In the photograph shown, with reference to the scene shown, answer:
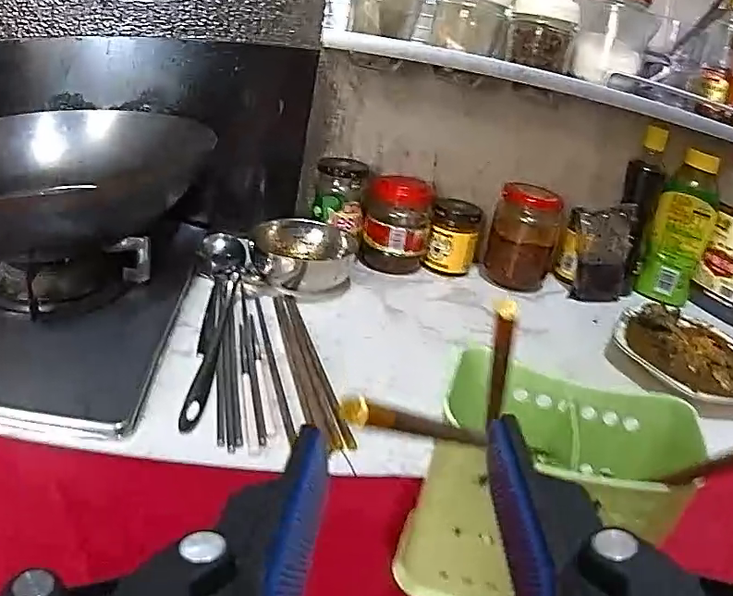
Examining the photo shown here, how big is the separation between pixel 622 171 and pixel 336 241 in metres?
0.439

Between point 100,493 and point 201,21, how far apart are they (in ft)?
1.838

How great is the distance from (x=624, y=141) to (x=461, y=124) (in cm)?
24.6

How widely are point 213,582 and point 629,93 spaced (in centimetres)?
67.0

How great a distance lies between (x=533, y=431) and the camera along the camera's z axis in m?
0.326

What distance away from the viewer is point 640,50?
59.9cm

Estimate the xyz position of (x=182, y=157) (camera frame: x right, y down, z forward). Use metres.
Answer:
(-0.168, -0.126, 0.487)

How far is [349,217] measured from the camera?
2.299 ft

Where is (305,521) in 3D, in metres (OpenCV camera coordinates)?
(-0.011, 0.040, 0.096)

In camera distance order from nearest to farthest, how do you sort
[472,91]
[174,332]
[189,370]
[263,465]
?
[263,465] < [189,370] < [174,332] < [472,91]

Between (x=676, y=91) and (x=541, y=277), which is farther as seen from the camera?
(x=541, y=277)

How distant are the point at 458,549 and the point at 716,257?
2.334ft

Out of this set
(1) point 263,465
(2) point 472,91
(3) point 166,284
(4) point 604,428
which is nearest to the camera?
(4) point 604,428

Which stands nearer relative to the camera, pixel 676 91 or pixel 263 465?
pixel 263 465

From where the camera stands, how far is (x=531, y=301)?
728 millimetres

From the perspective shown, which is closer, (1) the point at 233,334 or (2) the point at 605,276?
(1) the point at 233,334

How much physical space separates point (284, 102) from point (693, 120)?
52.2 cm

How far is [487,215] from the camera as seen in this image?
0.787m

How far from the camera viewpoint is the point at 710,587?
66 mm

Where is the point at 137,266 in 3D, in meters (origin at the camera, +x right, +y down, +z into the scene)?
(-0.240, -0.033, 0.561)

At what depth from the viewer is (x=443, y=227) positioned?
2.408 feet

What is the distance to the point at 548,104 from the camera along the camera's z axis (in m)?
0.717

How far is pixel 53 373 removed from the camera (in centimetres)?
42.2
